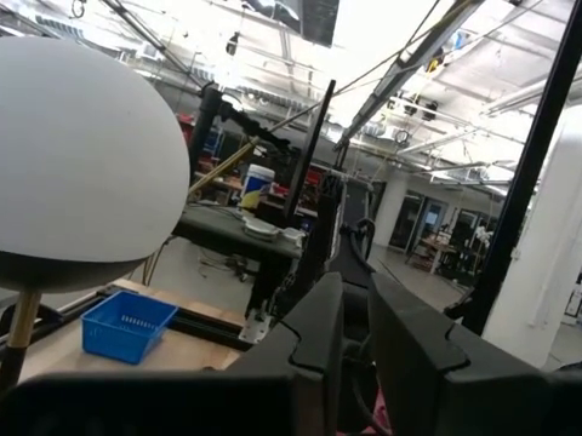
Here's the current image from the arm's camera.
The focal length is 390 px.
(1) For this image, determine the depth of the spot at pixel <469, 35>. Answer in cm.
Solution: 318.6 cm
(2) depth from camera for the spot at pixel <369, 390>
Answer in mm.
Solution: 341 mm
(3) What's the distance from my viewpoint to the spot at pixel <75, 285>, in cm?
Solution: 31.3 cm
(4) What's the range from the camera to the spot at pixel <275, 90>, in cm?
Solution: 472.9 cm
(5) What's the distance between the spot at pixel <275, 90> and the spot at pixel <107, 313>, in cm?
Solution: 437.5 cm
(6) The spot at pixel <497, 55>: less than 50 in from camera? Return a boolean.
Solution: false
